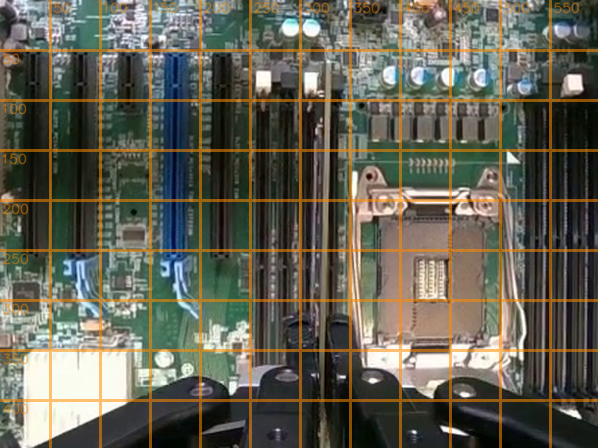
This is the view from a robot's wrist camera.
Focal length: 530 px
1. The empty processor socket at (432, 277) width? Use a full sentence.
Measured across, the empty processor socket at (432, 277) comes to 4.8 centimetres.
